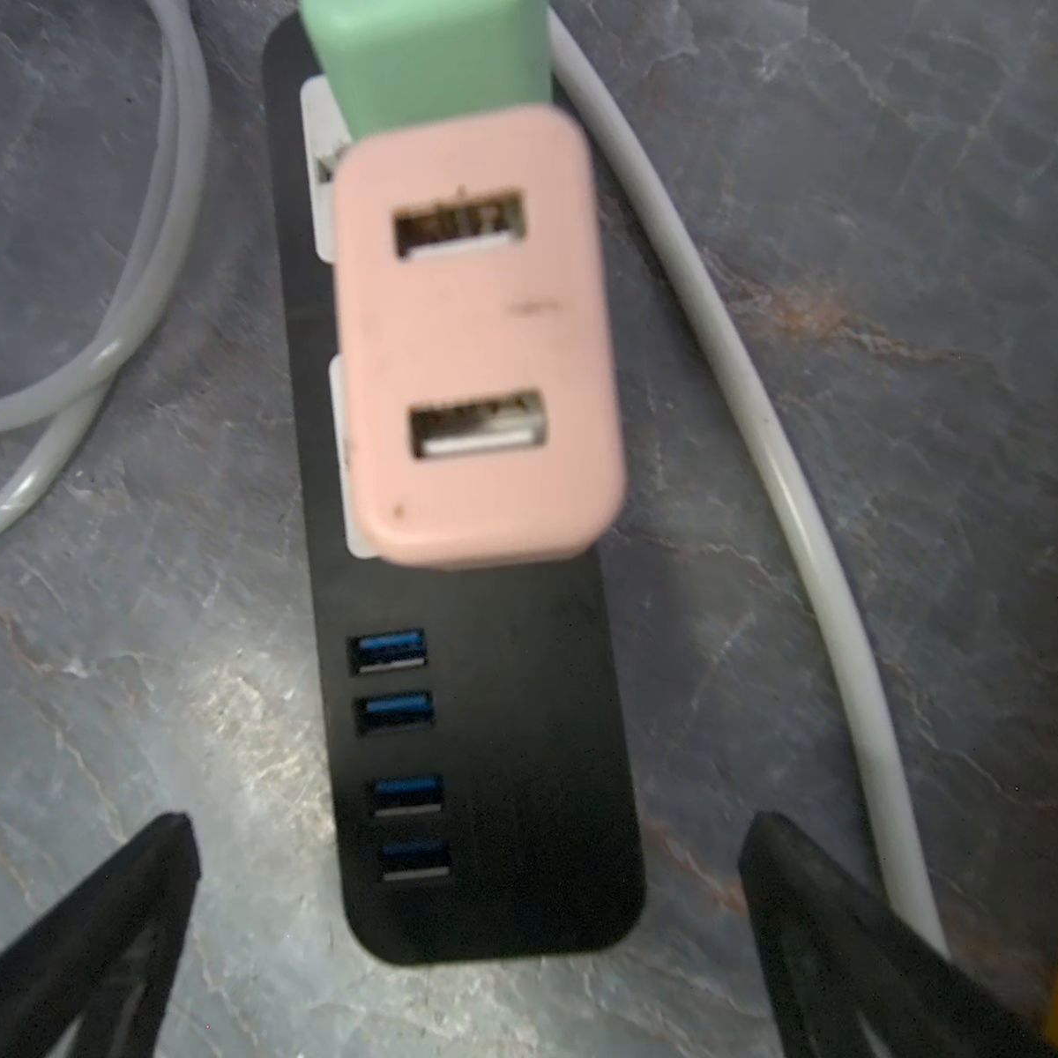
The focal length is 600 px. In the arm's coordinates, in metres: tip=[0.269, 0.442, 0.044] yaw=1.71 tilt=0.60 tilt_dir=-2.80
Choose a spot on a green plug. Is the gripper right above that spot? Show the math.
Green plug: pixel (419, 60)
Going straight down, the gripper lands at: (458, 848)
Offset right in the picture ~ 0.002 m
Offset up in the picture ~ 0.091 m
Picture right, in the arm's axes = (cos(yaw), sin(yaw)) = (cos(1.71), sin(1.71)) = (-0.139, 0.990)
Picture up, in the arm's axes = (-sin(yaw), cos(yaw)) = (-0.990, -0.139)
Move = offset right * picture right + offset up * picture up = 0.002 * (-0.139, 0.990) + 0.091 * (-0.990, -0.139) = (-0.090, -0.011) m
Goal = tip + move = (0.269, 0.442) + (-0.090, -0.011) = (0.179, 0.431) m
Distance to move = sqrt((-0.090)**2 + (-0.011)**2) = 0.091 m
Lined up (within 0.02 m)? 0.091 >= 0.02, so no
